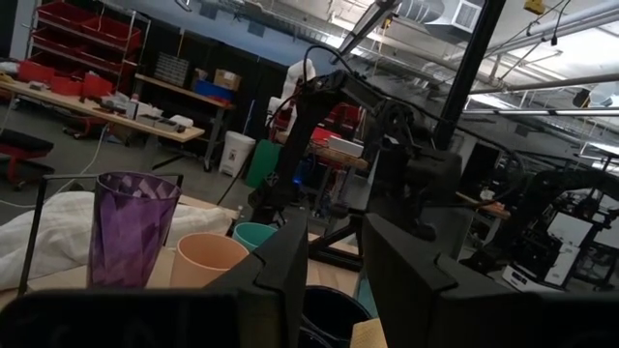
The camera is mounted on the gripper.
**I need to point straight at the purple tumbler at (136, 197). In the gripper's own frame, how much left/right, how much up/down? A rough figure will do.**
It's 8 inches to the left and 3 inches down.

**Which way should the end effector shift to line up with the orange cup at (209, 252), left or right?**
That's left.

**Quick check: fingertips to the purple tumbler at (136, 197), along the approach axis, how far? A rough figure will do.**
8 inches more.

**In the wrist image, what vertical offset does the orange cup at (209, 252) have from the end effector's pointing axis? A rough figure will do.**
Jog 6 inches down.

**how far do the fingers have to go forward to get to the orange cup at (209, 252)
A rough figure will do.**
It's 8 inches.

